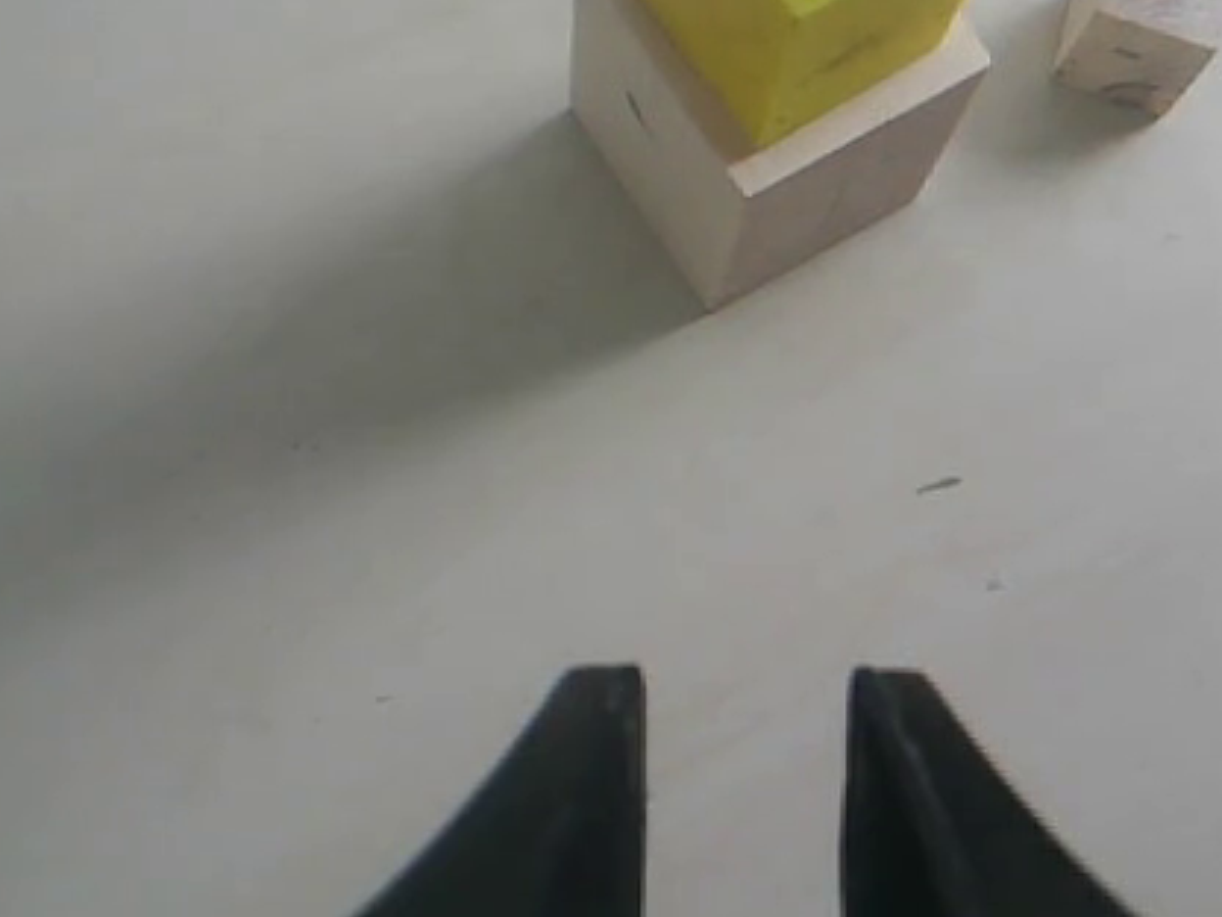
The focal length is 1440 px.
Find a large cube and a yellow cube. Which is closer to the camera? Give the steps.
Large cube: pixel (735, 213), depth ≈ 36.9 cm
Yellow cube: pixel (788, 42), depth ≈ 31.4 cm
Compare the depths: 31.4 < 36.9
Closer to the camera: yellow cube
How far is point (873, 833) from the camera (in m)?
0.107
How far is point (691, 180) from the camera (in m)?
0.384
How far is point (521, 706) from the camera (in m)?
0.384
